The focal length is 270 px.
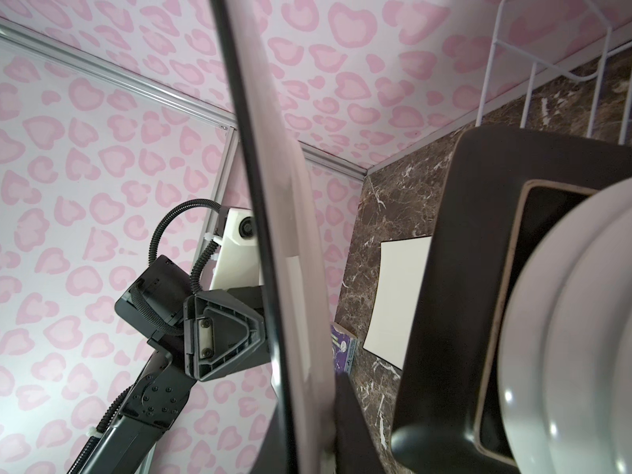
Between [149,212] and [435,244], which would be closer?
[435,244]

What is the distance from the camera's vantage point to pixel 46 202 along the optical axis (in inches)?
23.94

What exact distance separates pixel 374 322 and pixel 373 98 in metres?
0.423

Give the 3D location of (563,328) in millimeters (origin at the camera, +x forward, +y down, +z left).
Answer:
(116, 38, -109)

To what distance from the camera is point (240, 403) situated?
0.723 meters

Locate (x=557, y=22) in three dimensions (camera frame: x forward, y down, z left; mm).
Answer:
(311, -235, -282)

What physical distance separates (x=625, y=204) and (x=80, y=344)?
896 mm

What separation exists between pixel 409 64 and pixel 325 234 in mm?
479

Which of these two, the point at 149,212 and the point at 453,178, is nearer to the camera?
the point at 453,178

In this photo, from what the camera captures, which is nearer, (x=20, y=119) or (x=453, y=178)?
(x=453, y=178)

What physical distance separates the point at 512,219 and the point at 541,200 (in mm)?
17

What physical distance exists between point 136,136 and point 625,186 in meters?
0.838

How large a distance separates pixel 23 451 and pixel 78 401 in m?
0.132

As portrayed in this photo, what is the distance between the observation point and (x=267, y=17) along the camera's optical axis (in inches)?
16.25

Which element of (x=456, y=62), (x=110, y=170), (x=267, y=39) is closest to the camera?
(x=456, y=62)

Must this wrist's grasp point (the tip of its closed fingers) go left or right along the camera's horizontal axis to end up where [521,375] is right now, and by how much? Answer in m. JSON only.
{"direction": "right", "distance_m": 0.100}

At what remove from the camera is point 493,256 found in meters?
0.144

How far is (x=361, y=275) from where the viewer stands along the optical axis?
66.7 cm

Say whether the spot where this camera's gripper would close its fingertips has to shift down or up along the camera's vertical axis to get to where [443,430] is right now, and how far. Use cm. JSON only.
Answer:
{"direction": "down", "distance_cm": 4.7}

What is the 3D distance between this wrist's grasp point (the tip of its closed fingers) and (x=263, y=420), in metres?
0.791

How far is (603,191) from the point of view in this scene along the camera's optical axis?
134mm

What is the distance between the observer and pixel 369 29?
386 mm

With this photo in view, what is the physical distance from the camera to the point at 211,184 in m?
0.719

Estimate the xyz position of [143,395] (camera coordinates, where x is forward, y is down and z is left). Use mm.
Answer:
(278, 157, 182)

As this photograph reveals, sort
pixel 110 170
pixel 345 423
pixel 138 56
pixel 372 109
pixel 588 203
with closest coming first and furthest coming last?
1. pixel 345 423
2. pixel 588 203
3. pixel 372 109
4. pixel 138 56
5. pixel 110 170

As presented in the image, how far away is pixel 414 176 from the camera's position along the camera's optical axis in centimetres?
56.2

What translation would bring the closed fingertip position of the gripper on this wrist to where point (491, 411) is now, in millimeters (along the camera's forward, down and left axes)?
(43, 34, -92)
